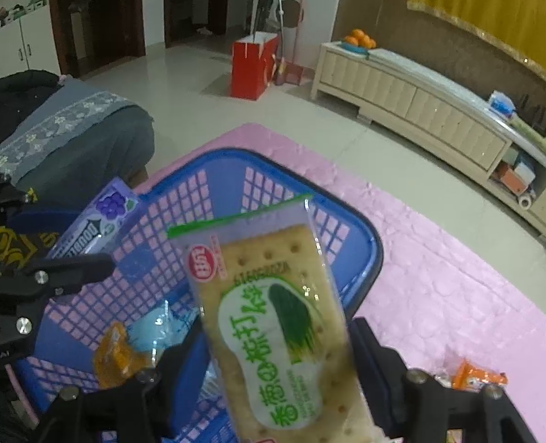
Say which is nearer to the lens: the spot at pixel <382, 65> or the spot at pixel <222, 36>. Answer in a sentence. That would be the spot at pixel <382, 65>.
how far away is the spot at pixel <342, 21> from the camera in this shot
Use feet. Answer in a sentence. The camera is 4.8 feet from the spot at pixel <342, 21>.
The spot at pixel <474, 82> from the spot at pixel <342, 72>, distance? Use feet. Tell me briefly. Just about 2.7 feet.
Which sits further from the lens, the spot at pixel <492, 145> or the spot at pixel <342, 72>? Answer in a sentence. The spot at pixel <342, 72> is more distant.
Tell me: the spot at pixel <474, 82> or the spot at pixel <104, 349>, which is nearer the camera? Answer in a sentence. That's the spot at pixel <104, 349>.
